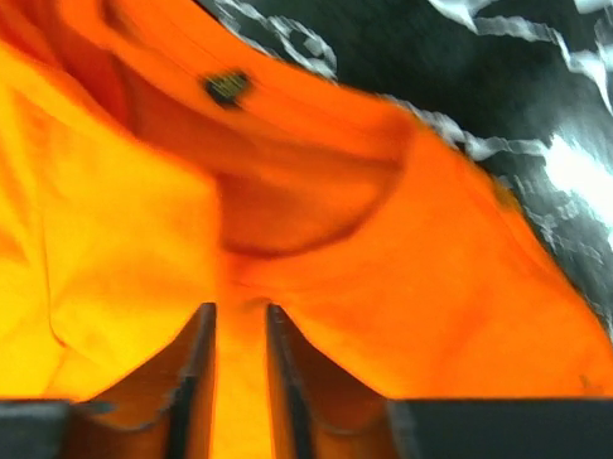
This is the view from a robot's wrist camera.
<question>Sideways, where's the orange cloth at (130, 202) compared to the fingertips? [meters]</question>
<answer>0.050 meters left</answer>
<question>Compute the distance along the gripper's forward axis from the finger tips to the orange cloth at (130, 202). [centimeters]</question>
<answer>8.1 centimeters</answer>
